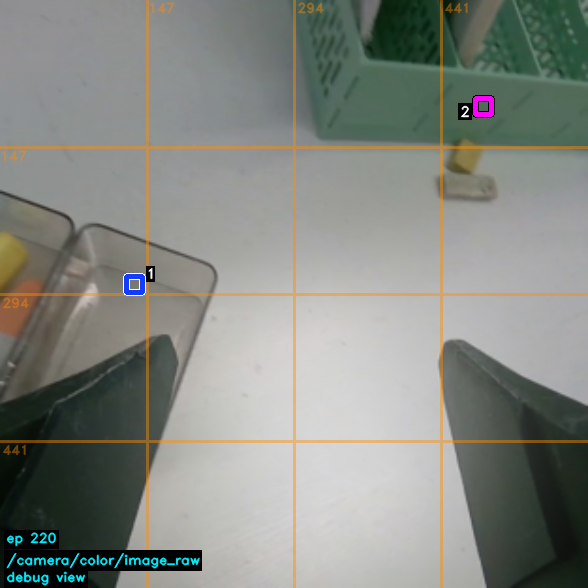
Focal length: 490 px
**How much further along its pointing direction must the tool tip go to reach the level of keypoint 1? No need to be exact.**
Roughly 12 cm.

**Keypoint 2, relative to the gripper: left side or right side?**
Right.

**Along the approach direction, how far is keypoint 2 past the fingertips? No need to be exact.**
Roughly 30 cm.

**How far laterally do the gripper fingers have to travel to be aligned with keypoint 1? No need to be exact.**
Left 12 cm.

